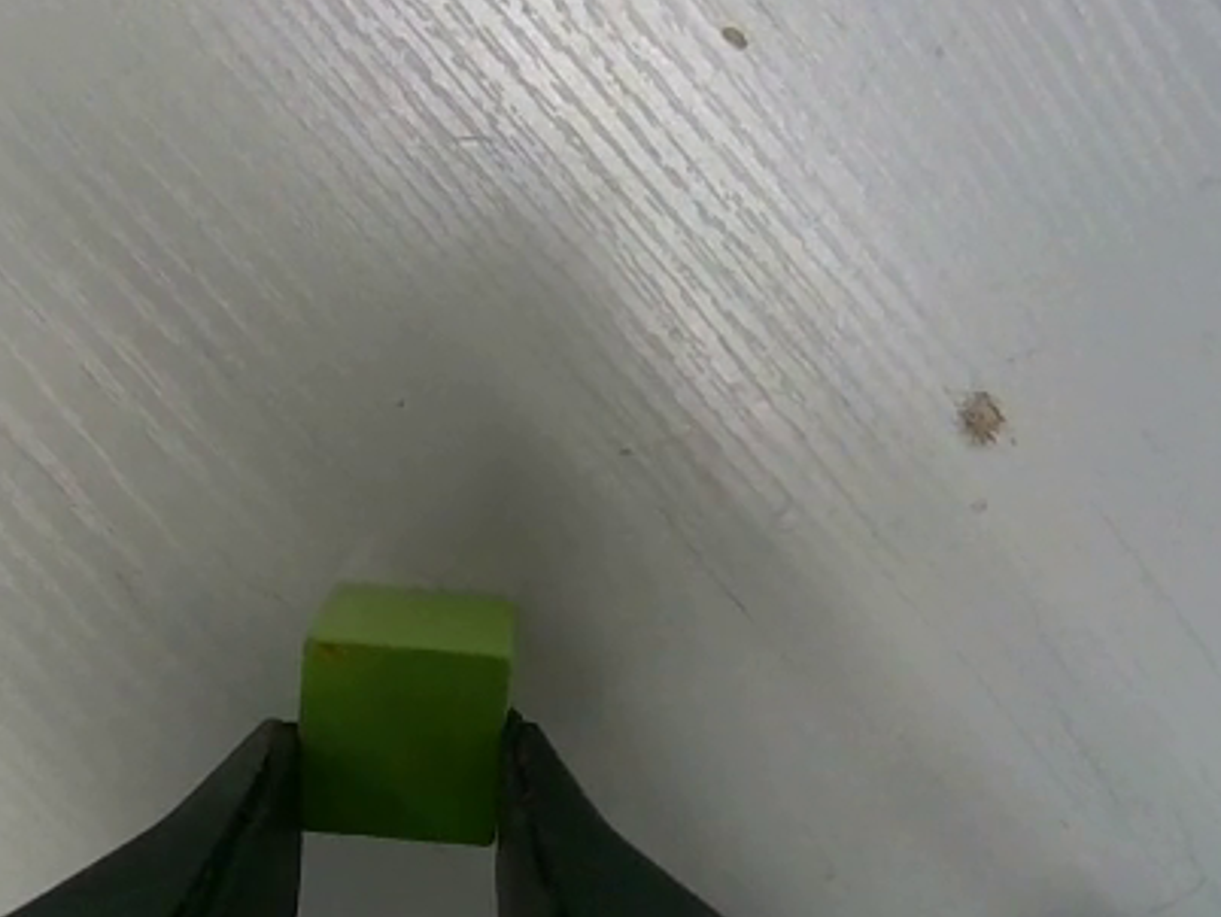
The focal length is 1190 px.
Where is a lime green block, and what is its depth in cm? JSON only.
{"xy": [408, 669], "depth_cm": 13.6}
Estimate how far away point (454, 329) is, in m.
0.149
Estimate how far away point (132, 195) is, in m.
0.147
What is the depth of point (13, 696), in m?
0.166
